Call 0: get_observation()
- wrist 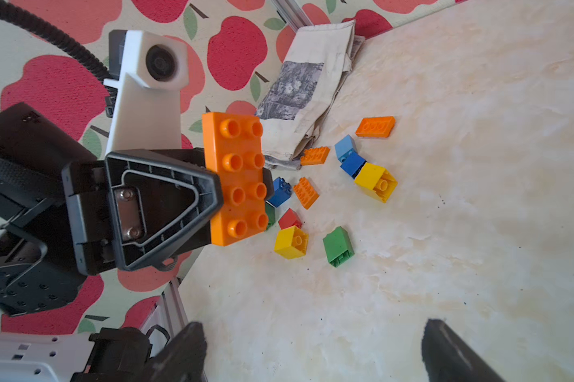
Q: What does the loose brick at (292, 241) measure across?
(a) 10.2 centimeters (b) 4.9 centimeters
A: b
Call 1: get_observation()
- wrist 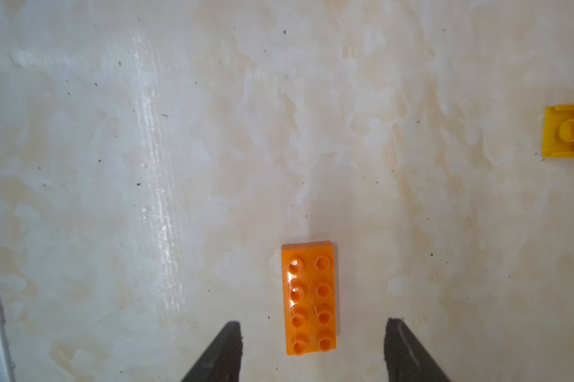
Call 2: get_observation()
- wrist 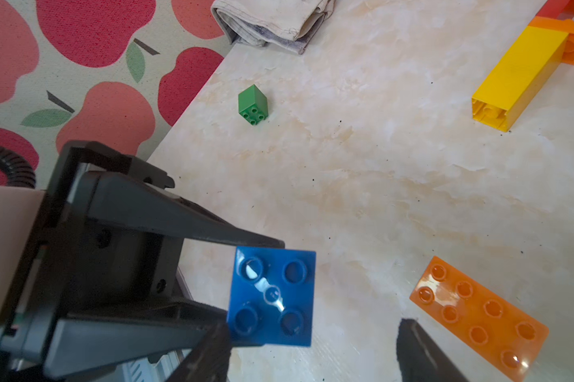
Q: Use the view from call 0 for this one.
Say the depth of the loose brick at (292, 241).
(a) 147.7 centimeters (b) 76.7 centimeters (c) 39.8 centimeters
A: c
